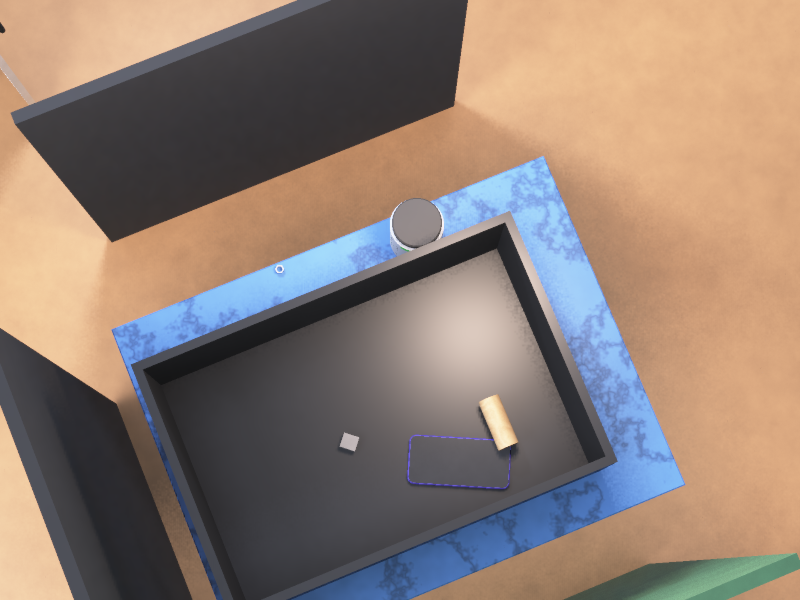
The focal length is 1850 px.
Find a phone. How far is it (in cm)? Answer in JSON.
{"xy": [458, 462], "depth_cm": 287.6}
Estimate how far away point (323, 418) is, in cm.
289.4
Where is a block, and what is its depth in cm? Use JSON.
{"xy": [349, 442], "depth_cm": 287.5}
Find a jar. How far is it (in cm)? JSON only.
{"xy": [415, 225], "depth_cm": 280.0}
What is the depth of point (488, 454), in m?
2.878
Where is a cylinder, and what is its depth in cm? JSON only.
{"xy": [498, 422], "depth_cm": 285.2}
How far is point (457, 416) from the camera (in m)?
2.895
